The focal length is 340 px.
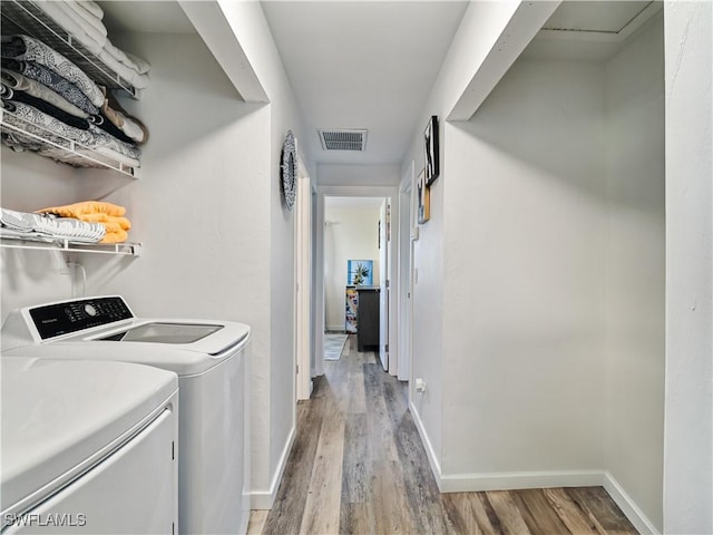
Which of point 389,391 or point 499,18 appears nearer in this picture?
point 499,18

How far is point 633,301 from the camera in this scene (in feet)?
5.38

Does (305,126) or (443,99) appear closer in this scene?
(443,99)

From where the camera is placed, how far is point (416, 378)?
102 inches

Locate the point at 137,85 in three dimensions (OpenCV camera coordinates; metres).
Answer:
(-0.97, -0.81, 1.51)

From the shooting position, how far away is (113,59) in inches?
52.7

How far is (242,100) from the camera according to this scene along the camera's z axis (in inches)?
61.7

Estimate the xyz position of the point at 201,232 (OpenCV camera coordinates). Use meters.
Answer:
(-0.73, -0.16, 1.58)

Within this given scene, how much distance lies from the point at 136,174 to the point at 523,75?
1980mm

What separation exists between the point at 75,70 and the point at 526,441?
2562 millimetres

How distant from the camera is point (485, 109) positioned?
1.75m

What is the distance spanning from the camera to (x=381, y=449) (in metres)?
2.20

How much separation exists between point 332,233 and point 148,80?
16.2 feet

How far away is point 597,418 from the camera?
1.82 m

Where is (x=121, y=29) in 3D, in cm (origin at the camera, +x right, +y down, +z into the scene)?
(-106, -107, 153)

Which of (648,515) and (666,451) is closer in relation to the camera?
(666,451)

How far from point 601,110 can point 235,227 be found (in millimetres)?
1977

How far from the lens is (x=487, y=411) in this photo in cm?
180

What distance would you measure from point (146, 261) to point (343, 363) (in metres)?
3.00

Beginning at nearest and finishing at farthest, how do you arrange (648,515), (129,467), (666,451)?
(666,451), (129,467), (648,515)

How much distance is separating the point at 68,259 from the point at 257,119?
40.6 inches

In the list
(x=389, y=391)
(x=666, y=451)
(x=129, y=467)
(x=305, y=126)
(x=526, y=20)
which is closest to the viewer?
(x=666, y=451)

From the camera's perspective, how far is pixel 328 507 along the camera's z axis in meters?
1.67
